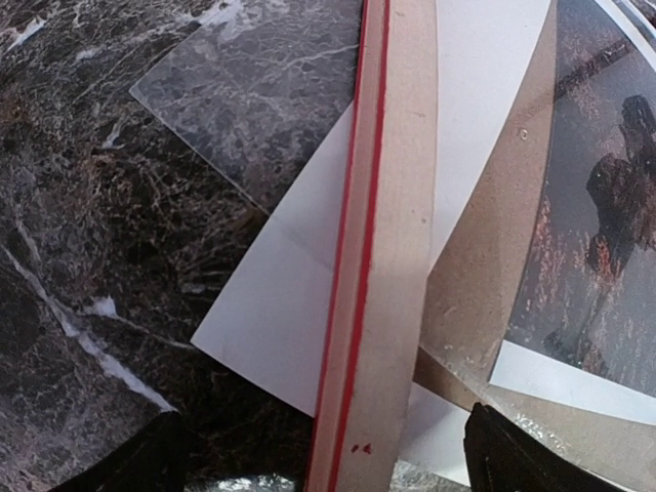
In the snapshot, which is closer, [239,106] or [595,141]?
[239,106]

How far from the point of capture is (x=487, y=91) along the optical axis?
4.69 inches

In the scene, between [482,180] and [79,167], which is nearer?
[79,167]

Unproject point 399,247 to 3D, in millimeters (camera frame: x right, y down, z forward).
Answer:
(21, 0, 92)

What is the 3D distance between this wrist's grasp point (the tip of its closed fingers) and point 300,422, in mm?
13

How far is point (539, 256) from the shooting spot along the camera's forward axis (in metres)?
0.12

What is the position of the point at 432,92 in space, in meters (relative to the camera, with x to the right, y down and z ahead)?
(0.035, -0.048, 0.099)

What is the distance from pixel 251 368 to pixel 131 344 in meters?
0.04

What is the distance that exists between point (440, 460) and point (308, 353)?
6.6 cm

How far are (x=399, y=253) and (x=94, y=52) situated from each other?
128mm

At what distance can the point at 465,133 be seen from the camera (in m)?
0.12

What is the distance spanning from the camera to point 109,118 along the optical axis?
0.323 feet

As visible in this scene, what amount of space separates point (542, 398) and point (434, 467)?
0.176 feet

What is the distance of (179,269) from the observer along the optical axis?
100 mm

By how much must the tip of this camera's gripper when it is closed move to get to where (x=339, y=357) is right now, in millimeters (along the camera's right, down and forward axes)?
(3, -24, 2)

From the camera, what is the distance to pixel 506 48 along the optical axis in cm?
12.3

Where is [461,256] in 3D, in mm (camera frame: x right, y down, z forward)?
(48, 3, 113)

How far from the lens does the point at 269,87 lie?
108mm

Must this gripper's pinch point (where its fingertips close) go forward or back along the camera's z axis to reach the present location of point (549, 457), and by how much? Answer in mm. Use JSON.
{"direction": "back", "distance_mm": 35}

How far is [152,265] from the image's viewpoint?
3.87 inches

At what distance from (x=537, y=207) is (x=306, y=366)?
10.5 cm

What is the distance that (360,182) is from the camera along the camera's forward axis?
0.327 feet

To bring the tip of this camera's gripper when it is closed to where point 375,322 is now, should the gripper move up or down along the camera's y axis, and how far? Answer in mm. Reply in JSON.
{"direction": "up", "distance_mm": 35}

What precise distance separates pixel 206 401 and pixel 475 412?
0.265ft
